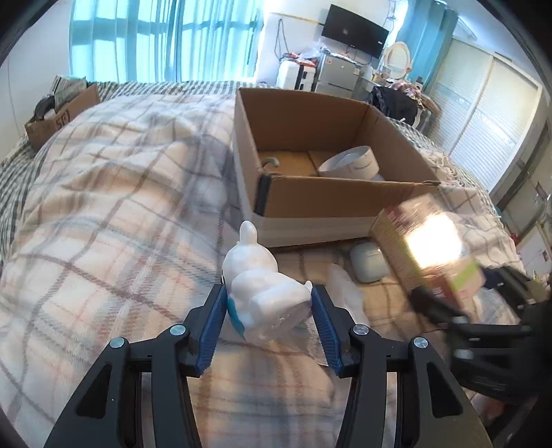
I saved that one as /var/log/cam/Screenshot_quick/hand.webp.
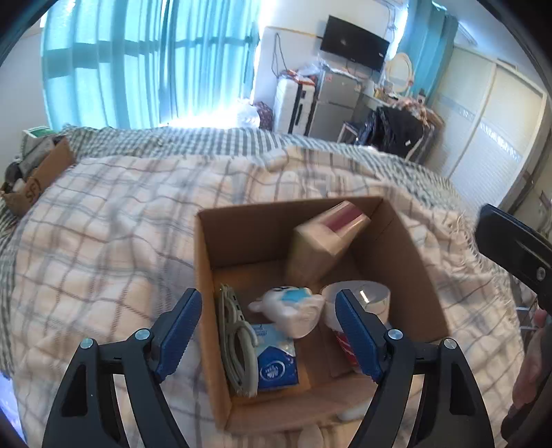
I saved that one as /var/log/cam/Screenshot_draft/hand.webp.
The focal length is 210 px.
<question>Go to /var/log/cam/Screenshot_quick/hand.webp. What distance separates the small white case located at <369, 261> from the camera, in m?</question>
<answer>0.227 metres.</answer>
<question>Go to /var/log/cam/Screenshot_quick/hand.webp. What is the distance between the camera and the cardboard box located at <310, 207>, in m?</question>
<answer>0.163 metres.</answer>
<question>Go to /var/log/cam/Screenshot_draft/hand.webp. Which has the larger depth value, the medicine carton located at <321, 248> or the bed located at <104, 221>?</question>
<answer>The bed.</answer>
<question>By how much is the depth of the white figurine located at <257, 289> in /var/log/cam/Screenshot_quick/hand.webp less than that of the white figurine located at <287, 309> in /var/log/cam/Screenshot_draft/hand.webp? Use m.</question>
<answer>0.077 metres.</answer>
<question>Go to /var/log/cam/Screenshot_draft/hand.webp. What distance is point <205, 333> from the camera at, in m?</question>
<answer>0.131 metres.</answer>
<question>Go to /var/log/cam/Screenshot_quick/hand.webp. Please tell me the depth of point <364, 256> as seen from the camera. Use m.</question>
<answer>0.230 metres.</answer>
